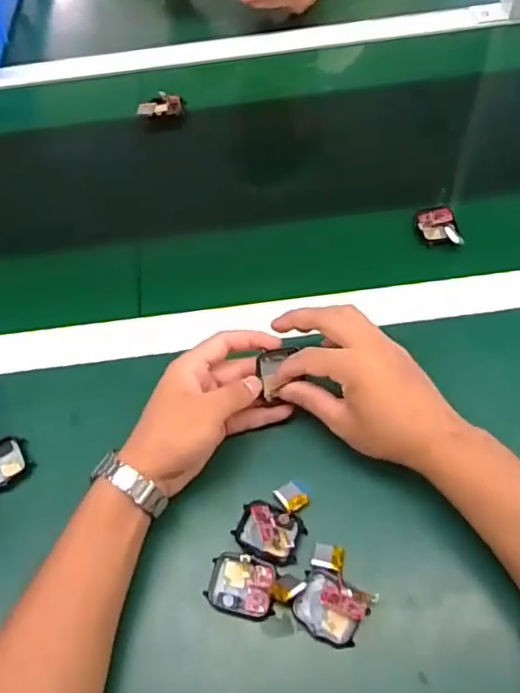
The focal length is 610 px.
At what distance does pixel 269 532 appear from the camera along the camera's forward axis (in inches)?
16.77

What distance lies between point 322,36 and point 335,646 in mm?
740

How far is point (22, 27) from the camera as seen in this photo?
2.768ft

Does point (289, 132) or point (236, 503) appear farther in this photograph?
point (289, 132)

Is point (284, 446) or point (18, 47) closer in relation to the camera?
point (284, 446)

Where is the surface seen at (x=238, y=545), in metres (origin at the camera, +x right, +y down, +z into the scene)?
(-0.015, 0.141, 0.435)

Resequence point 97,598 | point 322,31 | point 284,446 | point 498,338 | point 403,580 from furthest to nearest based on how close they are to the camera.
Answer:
1. point 322,31
2. point 498,338
3. point 284,446
4. point 403,580
5. point 97,598

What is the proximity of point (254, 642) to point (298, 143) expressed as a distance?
1081mm

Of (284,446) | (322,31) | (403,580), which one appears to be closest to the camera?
(403,580)

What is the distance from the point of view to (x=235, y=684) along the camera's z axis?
1.306ft

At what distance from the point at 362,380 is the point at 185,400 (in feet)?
0.40

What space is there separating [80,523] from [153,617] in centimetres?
8.2

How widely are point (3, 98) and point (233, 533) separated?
0.62m

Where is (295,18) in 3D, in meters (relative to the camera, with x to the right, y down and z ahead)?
(0.048, -0.447, 0.817)

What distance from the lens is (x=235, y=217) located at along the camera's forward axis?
53.11 inches

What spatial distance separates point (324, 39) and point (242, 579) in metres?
0.70

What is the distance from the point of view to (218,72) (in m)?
0.84

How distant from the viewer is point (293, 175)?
132.1 cm

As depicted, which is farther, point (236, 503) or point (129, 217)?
point (129, 217)

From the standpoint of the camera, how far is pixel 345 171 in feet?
4.28

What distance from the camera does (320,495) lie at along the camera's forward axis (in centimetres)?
45.5

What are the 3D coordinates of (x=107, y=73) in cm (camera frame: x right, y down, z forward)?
(-20.1, -36.0, 79.0)

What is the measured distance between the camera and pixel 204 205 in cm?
131.9
